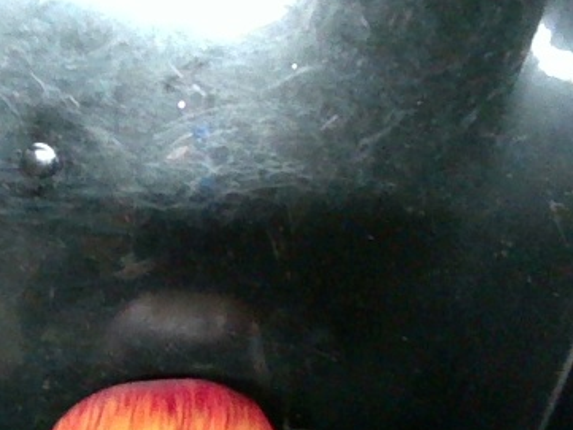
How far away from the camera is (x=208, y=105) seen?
15.4 centimetres

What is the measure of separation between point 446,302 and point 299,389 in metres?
0.047

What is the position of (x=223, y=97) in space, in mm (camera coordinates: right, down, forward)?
(-16, -29, 154)

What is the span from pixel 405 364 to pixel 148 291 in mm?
74

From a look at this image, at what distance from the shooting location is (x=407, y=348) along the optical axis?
17.2 centimetres

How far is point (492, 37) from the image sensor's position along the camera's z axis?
15.8 centimetres

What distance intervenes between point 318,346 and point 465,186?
0.057m

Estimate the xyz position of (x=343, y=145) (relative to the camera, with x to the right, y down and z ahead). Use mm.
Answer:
(14, -17, 160)

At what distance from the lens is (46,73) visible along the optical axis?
14.9cm

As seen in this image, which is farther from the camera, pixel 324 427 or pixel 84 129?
pixel 324 427

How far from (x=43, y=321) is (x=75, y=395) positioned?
0.024 metres

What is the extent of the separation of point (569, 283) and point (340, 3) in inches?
3.72

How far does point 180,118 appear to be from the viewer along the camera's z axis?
0.154 meters

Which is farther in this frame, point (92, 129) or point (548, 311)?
point (548, 311)

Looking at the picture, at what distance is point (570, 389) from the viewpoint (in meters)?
0.175

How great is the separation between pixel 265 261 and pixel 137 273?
1.36 inches

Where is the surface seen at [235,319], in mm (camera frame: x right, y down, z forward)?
(-14, 29, 166)

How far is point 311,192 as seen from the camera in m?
0.162

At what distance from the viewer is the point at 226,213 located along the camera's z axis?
160 mm

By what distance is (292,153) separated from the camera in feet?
0.523

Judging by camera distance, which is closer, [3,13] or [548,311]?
[3,13]
